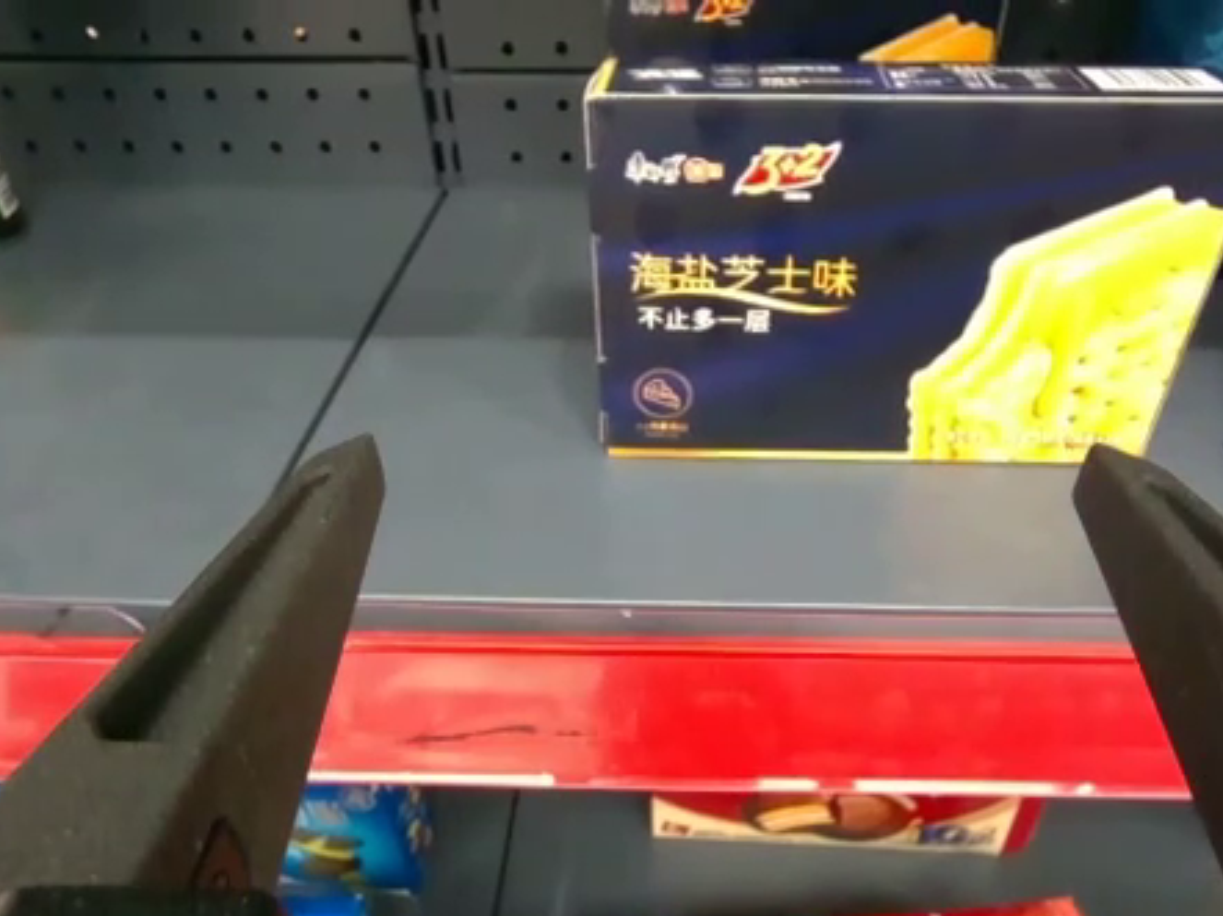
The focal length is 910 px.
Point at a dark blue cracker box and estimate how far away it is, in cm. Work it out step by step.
Pixel: (911, 244)
Endpoints: (596, 258), (1216, 267)
Apparent span = √((1216 - 596)² + (267 - 258)²) = 620 px
True span ≈ 15.8 cm
Distance = focal length × true span / apparent span = 910 × 15.8 / 620 = 23.2 cm
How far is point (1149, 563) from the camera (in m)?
0.107
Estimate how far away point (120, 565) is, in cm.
24.5
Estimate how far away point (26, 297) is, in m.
0.365
